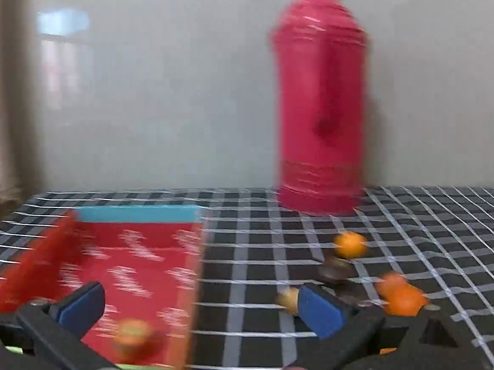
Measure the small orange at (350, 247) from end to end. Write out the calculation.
True size: about 3.1 cm
Edge pixels: (350, 231), (350, 259)
Apparent size = 259 - 231 = 28 px
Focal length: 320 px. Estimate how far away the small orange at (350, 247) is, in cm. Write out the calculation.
Distance = focal length * true size / apparent size = 320 * 3.1 / 28 = 35.4 cm
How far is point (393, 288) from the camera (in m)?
0.241
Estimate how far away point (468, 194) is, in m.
0.492
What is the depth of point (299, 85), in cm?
40.1
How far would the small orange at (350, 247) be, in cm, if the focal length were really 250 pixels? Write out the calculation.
Distance = focal length * true size / apparent size = 250 * 3.1 / 28 = 27.7 cm
